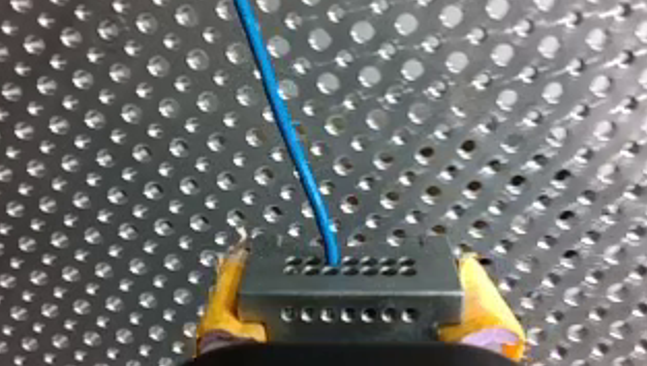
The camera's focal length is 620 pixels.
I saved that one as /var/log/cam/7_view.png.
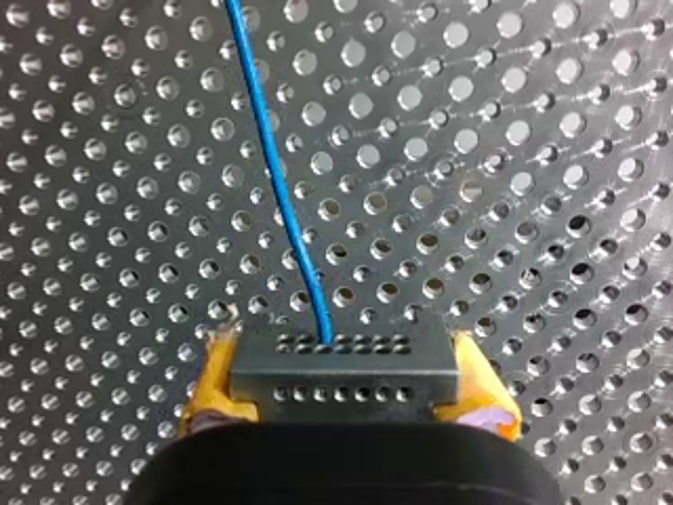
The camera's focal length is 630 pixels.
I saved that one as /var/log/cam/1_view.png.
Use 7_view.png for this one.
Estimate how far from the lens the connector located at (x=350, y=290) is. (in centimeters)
Roughly 11.2 cm.
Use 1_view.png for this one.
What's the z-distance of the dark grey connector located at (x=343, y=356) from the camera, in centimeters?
Roughly 11.5 cm.
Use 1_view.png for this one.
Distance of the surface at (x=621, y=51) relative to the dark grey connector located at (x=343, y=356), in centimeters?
Roughly 18.7 cm.
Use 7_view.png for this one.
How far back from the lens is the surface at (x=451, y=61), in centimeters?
Roughly 28.1 cm.
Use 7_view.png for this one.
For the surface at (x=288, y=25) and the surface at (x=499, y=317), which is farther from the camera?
The surface at (x=288, y=25).
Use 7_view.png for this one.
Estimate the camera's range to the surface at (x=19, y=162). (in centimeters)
Roughly 33.0 cm.
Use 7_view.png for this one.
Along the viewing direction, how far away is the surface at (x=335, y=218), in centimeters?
Roughly 31.0 cm.
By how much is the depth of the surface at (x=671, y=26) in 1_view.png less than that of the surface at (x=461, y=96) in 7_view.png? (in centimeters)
5.0 cm.
